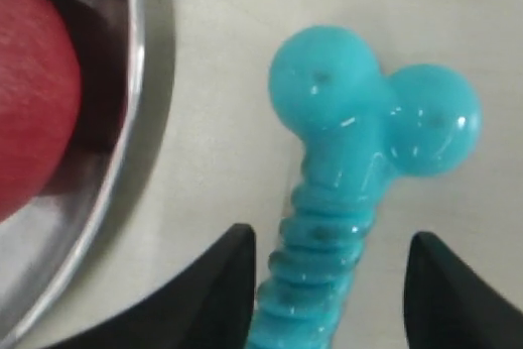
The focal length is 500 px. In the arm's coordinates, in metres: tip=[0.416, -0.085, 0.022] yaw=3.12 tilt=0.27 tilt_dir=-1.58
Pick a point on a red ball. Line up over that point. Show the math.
Red ball: pixel (30, 90)
Where the gripper would land: (327, 269)
Offset right in the image ≈ -0.063 m
Offset up in the image ≈ 0.044 m
Image right, in the arm's axes = (cos(yaw), sin(yaw)) = (cos(3.12), sin(3.12)) = (-1.000, 0.022)
Image up, in the arm's axes = (-sin(yaw), cos(yaw)) = (-0.022, -1.000)
Move = offset right · image right + offset up · image up = -0.063 · (-1.000, 0.022) + 0.044 · (-0.022, -1.000) = (0.062, -0.045) m
New position = tip + move = (0.416, -0.085) + (0.062, -0.045) = (0.478, -0.130) m
Distance to move = √(0.062² + (-0.045)²) = 0.077 m
Lined up to begin with (within 0.02 m)? 0.077 ≥ 0.02, so no
